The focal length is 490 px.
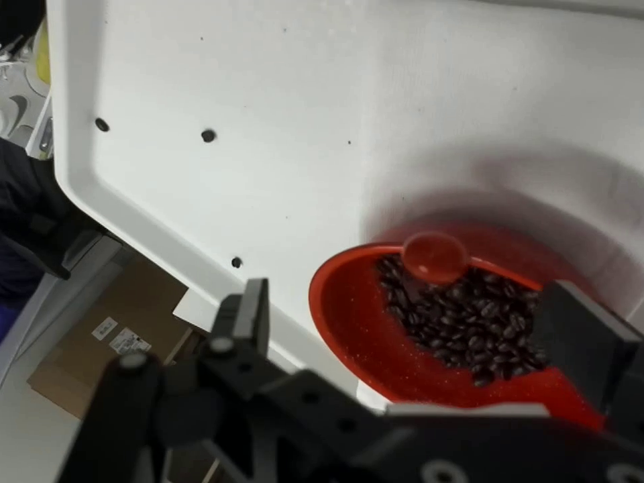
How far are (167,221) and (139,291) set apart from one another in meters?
1.665

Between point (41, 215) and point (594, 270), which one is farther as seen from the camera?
point (41, 215)

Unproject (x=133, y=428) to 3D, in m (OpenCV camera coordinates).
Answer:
(-0.033, 0.033, 0.086)

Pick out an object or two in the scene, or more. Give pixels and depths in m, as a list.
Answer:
- red bowl (357, 339): 0.298 m

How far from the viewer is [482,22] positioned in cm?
18.0

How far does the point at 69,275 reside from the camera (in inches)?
41.37

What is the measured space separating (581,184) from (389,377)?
0.159 metres

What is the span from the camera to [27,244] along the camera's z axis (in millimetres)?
1000

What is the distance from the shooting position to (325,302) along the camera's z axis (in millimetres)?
268

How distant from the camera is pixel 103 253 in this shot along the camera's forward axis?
1943mm

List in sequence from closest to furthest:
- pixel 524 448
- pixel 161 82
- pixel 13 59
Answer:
1. pixel 524 448
2. pixel 161 82
3. pixel 13 59

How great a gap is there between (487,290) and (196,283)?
0.250 m

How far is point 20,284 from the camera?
120.0cm

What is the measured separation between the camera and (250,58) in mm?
244

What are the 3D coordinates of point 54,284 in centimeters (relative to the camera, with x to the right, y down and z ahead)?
(-67.2, 10.7, 121.9)

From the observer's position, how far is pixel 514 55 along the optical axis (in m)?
0.184

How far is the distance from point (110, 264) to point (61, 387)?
50.6 cm

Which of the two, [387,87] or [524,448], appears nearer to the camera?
[524,448]
